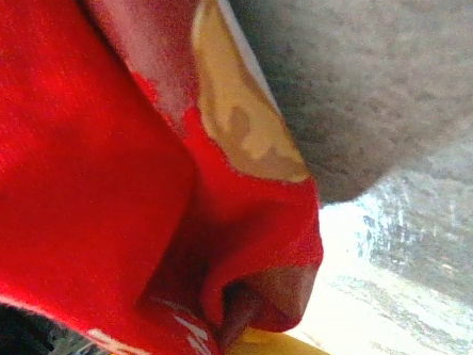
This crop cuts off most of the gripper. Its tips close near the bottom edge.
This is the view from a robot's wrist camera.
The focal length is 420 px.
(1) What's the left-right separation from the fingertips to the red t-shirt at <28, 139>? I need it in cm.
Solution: 2.4 to the left
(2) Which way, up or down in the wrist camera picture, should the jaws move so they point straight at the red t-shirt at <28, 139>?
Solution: up
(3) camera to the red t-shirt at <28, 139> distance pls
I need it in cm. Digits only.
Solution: 5.2
